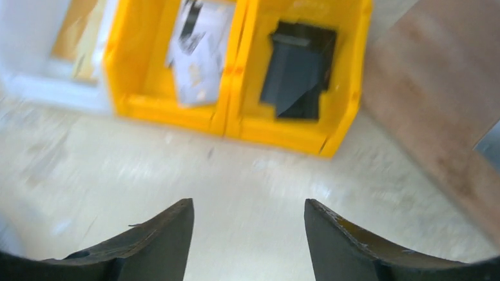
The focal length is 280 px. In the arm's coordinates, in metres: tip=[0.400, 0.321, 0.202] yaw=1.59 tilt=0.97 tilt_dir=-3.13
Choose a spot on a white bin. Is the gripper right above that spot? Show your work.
White bin: at (20, 22)
Where the gripper would land: (249, 205)
Error right in the image ≈ -0.240 m
Error up in the image ≈ 0.191 m
Image right, in the arm's axes = (cos(yaw), sin(yaw)) = (cos(1.59), sin(1.59)) = (-0.019, 1.000)
Image up, in the arm's axes = (-sin(yaw), cos(yaw)) = (-1.000, -0.019)
Move = error right × image right + error up × image up = -0.240 × (-0.019, 1.000) + 0.191 × (-1.000, -0.019) = (-0.186, -0.244) m
Goal = tip + move = (0.400, 0.321) + (-0.186, -0.244) = (0.214, 0.077) m
Distance to move = √((-0.186)² + (-0.244)²) = 0.307 m
Lined up (within 0.02 m)? 0.307 ≥ 0.02, so no
